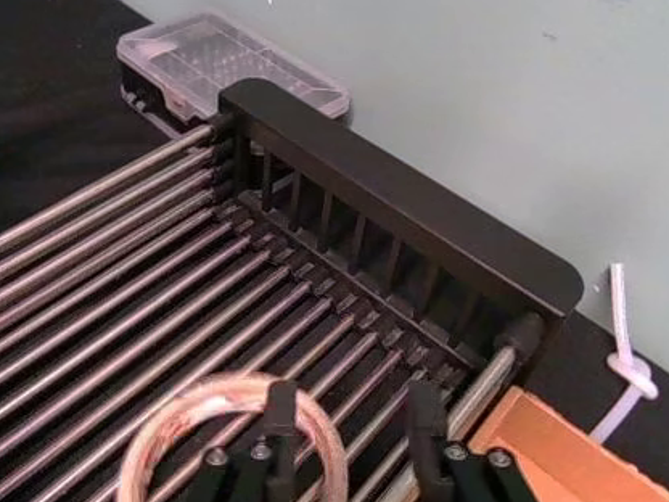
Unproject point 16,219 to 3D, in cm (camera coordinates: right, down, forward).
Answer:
(-19.4, -1.9, 38.4)

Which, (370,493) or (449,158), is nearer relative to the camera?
(370,493)

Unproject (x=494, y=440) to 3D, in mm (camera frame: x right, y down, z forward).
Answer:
(78, 92, 316)

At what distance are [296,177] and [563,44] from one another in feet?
0.49

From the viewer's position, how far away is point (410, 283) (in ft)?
1.10

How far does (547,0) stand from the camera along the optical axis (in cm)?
30.3

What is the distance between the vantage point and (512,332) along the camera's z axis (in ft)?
0.86

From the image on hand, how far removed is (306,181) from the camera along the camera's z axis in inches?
13.57

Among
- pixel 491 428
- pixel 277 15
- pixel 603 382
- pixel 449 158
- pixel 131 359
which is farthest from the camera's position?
pixel 277 15

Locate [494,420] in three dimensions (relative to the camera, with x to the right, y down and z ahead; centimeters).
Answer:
(7.0, 7.4, 28.1)

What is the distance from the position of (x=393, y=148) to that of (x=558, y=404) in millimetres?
193

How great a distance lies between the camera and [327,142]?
1.060 feet

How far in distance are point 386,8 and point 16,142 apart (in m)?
0.27

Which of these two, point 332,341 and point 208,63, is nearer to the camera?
point 332,341

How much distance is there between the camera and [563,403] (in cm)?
33.7

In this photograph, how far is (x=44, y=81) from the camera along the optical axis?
0.48 m

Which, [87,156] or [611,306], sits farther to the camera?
[87,156]

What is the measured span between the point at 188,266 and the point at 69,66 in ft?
0.80

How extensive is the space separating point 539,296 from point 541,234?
0.12 meters

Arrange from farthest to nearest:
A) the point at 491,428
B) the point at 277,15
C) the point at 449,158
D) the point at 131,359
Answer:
the point at 277,15
the point at 449,158
the point at 131,359
the point at 491,428

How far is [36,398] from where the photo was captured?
0.976 ft

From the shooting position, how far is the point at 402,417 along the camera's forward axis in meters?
0.32

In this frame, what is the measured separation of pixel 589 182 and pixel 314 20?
0.21m
